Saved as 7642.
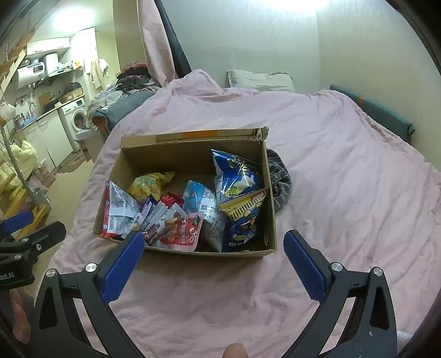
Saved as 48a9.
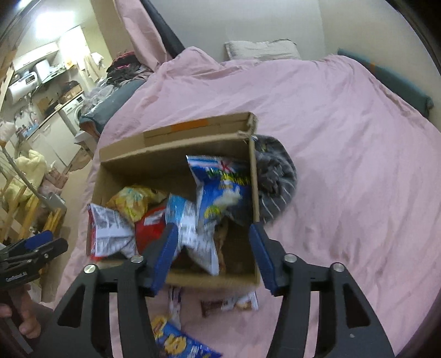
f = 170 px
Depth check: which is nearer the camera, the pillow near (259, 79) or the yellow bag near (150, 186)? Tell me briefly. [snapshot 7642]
The nearer one is the yellow bag.

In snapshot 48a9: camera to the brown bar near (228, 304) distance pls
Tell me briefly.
Looks like 19.8 cm.

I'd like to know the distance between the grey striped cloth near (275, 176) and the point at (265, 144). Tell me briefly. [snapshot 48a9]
About 7.9 cm apart.

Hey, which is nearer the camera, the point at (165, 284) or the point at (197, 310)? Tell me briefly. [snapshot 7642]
Closer: the point at (197, 310)

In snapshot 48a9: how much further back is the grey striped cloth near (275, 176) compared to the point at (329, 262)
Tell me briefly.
About 8.5 cm.

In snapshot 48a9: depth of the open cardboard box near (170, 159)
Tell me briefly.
That's 26.7 cm.

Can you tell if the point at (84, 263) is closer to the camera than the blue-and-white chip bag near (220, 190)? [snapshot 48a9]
Nope.

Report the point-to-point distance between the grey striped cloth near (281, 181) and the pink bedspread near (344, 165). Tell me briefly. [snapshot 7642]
Somewhere around 26.2 cm.

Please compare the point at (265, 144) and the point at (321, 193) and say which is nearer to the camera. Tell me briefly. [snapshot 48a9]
The point at (321, 193) sits closer.

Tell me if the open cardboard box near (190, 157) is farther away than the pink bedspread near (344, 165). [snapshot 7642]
Nope.

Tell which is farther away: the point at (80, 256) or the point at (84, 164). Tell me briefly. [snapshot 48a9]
The point at (84, 164) sits farther back.

